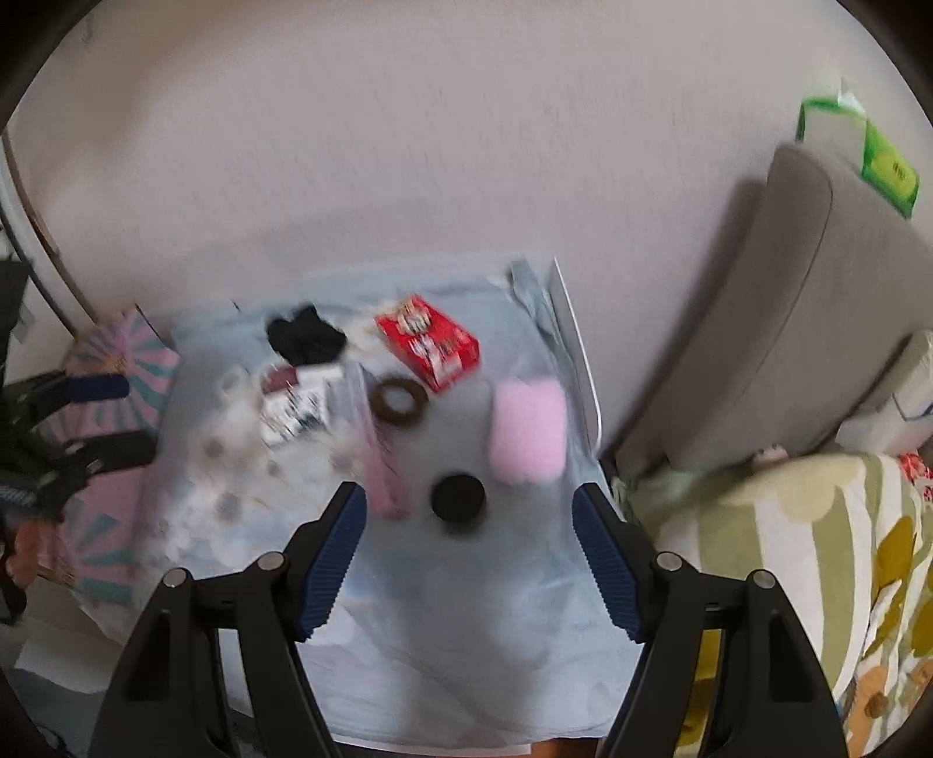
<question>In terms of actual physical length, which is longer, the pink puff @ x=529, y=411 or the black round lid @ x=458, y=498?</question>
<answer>The pink puff</answer>
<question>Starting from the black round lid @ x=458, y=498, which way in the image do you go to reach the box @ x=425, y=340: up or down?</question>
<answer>Up</answer>
